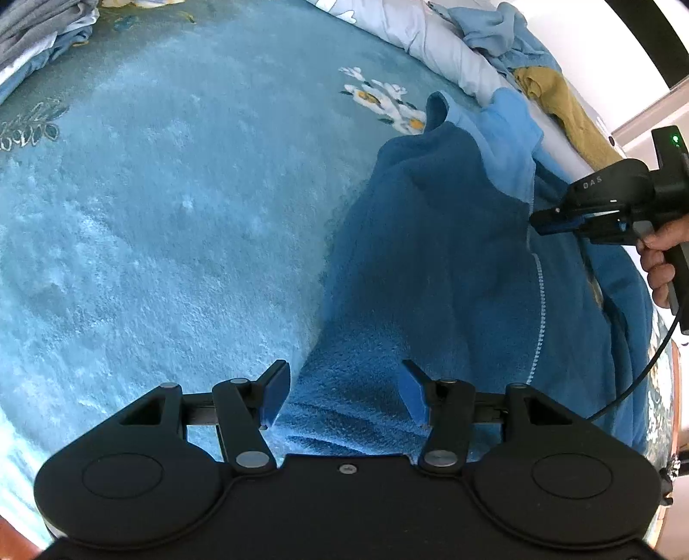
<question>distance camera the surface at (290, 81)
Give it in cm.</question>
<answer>27.5 cm</answer>
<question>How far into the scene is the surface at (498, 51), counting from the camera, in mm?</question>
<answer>399 mm</answer>
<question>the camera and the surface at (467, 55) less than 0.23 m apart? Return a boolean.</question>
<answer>false</answer>
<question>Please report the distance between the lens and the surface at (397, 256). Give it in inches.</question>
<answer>8.1 in</answer>
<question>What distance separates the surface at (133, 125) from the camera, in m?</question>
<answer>0.189 m</answer>
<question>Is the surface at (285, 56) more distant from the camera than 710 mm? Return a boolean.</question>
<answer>false</answer>
